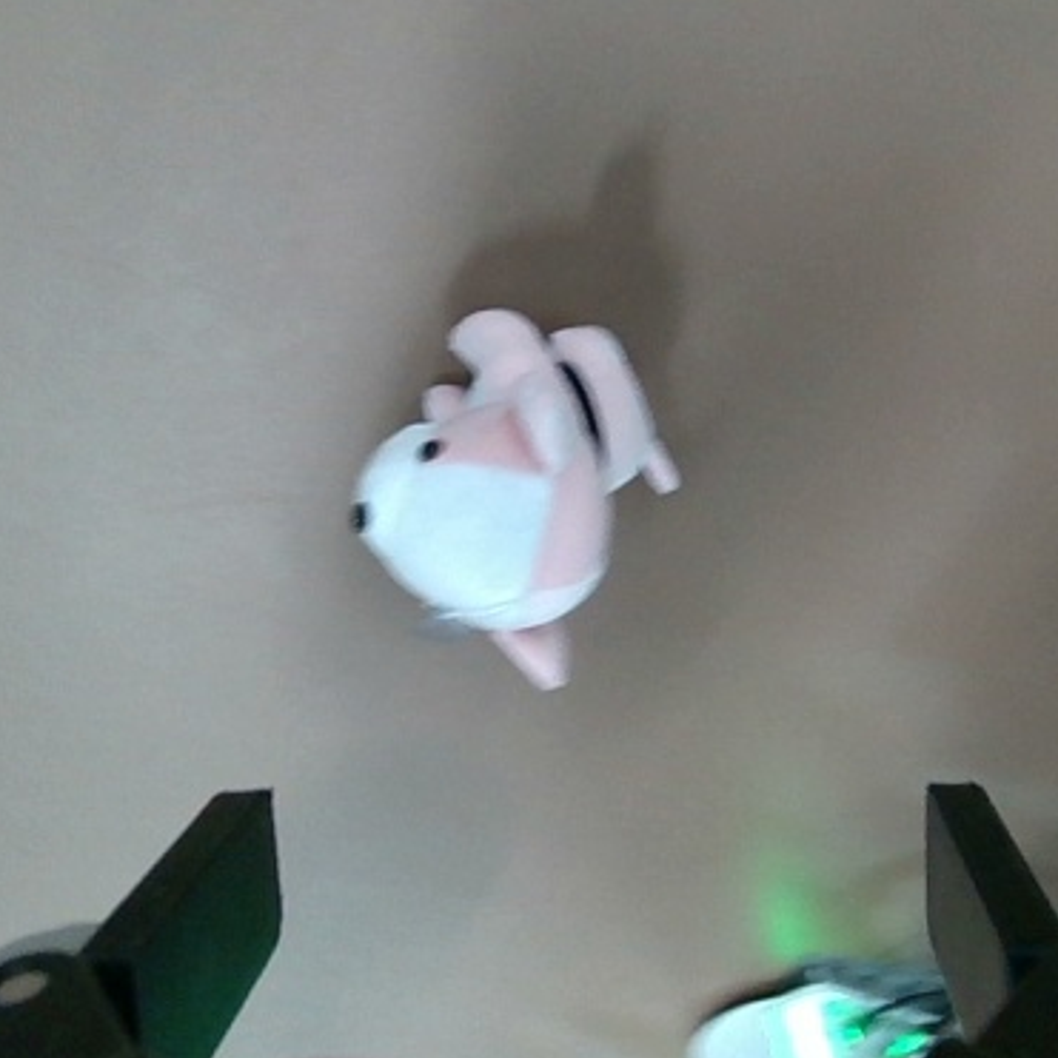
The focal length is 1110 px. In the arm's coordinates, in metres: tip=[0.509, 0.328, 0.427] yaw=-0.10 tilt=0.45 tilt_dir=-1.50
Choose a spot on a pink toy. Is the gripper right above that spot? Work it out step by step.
Pink toy: pixel (480, 511)
Going straight down, the gripper lands at: (568, 60)
Gap right in the image ≈ -0.047 m
Gap up in the image ≈ -0.146 m
Image right, in the arm's axes = (cos(yaw), sin(yaw)) = (cos(-0.10), sin(-0.10)) = (0.995, -0.100)
Image up, in the arm's axes = (-sin(yaw), cos(yaw)) = (0.100, 0.995)
Move = gap right × image right + gap up × image up = -0.047 × (0.995, -0.100) + (-0.146) × (0.100, 0.995) = (-0.061, -0.141) m
New position = tip + move = (0.509, 0.328) + (-0.061, -0.141) = (0.448, 0.187) m
Distance to move = √((-0.061)² + (-0.141)²) = 0.154 m
Lined up (within 0.02 m)? 0.154 ≥ 0.02, so no
